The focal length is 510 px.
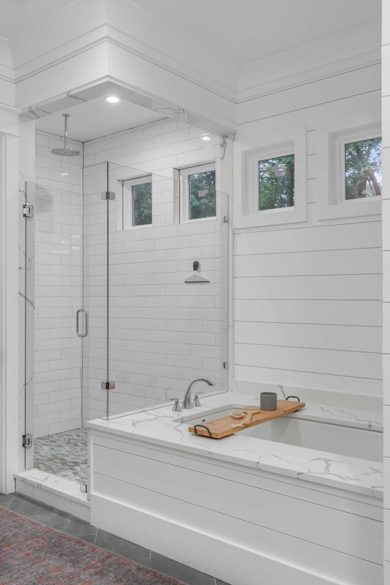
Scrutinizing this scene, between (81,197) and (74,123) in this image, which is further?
(74,123)

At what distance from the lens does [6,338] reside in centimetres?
312

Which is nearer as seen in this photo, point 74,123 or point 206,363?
point 206,363

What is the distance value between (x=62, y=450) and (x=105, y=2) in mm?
2897

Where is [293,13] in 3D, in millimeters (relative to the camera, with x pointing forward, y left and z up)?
(2807, -544, 1540)

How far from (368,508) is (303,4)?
2488mm

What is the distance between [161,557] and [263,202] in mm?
2267

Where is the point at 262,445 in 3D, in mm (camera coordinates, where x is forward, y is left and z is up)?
(2342, -313, -704)

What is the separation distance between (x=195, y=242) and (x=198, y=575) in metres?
1.90

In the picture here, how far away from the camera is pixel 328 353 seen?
3.11 meters

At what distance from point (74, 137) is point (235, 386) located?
9.15 feet

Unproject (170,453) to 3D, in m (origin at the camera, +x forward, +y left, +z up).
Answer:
(2.41, 0.11, -0.76)

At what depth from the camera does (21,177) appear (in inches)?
126

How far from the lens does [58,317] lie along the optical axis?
331 cm

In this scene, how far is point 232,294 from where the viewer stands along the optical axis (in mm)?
3559

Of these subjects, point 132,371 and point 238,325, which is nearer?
point 132,371

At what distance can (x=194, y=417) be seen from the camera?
2.92 m

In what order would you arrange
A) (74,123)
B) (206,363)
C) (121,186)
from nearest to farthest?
(121,186), (206,363), (74,123)

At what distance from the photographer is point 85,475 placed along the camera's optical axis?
322 cm

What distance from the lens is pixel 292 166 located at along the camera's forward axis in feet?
10.9

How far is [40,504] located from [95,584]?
94 cm

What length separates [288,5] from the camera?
2736mm

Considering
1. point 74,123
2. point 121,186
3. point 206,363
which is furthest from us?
point 74,123
